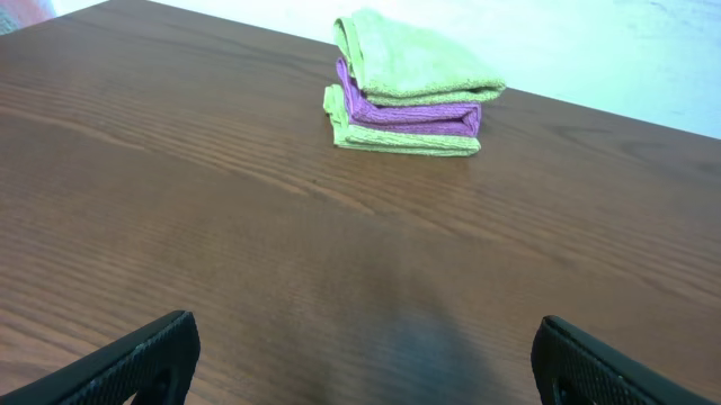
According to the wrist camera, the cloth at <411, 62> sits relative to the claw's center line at 1.5 inches up.
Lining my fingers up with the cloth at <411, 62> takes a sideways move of 1.9 inches right.
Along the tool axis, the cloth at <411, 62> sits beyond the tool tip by 12.6 inches.
